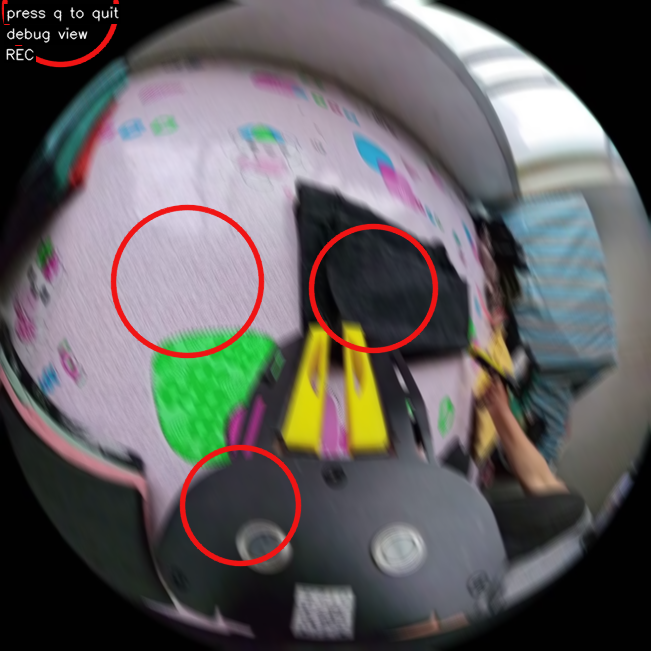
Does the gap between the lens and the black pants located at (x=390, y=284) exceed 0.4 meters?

No

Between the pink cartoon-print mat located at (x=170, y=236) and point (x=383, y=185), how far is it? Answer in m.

About 0.438 meters

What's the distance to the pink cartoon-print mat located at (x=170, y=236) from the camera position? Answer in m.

About 0.149 meters

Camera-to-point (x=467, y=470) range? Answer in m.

About 0.338 meters

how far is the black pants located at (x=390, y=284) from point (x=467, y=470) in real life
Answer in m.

About 0.514 meters

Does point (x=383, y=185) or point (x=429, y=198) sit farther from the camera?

Point (x=429, y=198)

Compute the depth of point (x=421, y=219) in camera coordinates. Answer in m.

About 0.445 meters

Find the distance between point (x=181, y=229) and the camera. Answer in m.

About 0.156 meters

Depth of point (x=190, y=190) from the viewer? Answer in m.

About 0.158 meters

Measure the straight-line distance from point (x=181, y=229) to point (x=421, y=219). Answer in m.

About 0.547 meters

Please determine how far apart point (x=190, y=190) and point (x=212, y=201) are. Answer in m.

About 0.033 meters

